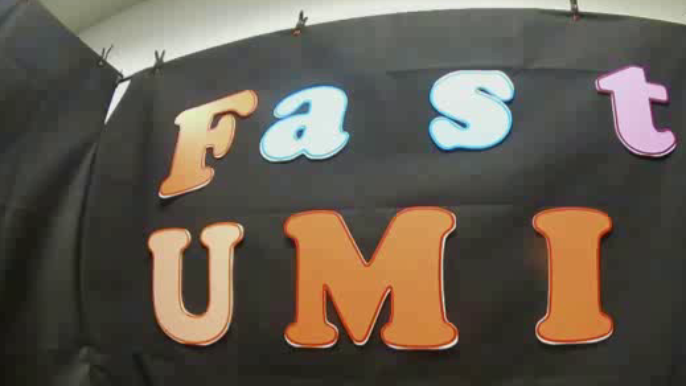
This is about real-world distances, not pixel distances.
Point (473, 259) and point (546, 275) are 14 cm apart.
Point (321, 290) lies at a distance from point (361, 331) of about 12 cm.
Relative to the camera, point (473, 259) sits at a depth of 74 cm.
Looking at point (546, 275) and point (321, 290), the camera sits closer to point (546, 275).
